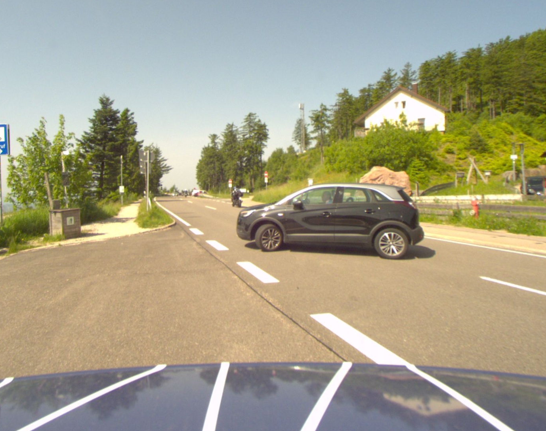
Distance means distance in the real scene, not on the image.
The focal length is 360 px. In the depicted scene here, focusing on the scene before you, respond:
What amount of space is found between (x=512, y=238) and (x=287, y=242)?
7.70m

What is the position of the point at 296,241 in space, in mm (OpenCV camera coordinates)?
(448, 549, 8193)

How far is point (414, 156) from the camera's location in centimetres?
3846

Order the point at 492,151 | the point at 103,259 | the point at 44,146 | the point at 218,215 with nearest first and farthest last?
the point at 103,259 → the point at 44,146 → the point at 218,215 → the point at 492,151

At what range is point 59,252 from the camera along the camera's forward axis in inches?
350

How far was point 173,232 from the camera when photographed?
482 inches

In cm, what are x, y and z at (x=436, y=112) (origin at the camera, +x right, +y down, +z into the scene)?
(2144, -1398, 5092)

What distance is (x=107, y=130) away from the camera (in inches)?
1340

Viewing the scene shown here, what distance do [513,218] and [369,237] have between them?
771 centimetres

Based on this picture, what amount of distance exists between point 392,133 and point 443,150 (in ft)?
33.0

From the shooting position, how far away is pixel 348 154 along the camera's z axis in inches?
1427

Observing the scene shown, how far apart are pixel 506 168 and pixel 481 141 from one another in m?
5.98

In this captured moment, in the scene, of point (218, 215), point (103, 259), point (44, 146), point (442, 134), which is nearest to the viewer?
point (103, 259)

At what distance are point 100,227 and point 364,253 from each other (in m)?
10.6

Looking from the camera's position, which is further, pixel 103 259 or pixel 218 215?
pixel 218 215

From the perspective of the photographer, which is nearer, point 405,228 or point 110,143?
point 405,228

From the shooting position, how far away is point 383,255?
9056 millimetres

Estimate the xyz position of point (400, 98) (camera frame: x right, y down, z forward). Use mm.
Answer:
(17564, -16761, 52677)

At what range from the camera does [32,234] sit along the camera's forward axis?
11.1m

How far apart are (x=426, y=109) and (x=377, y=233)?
4955 cm

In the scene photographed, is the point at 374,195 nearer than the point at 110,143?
Yes

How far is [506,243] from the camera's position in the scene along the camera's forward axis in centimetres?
1129

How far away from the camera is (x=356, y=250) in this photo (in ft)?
26.3
